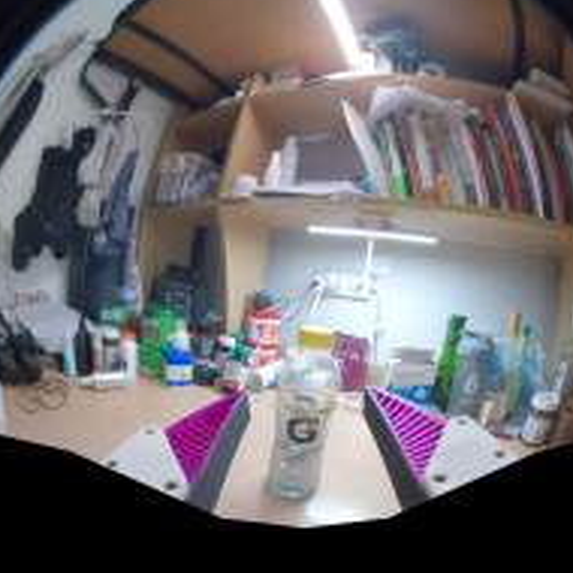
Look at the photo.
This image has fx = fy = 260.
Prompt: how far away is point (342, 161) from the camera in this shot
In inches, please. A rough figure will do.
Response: 33

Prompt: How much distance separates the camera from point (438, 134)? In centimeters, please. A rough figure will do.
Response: 46

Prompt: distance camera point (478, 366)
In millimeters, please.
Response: 437

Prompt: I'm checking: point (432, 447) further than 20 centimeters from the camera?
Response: Nope

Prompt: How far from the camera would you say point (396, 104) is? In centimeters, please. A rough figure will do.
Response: 47

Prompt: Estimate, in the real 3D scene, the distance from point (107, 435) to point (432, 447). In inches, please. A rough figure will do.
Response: 18

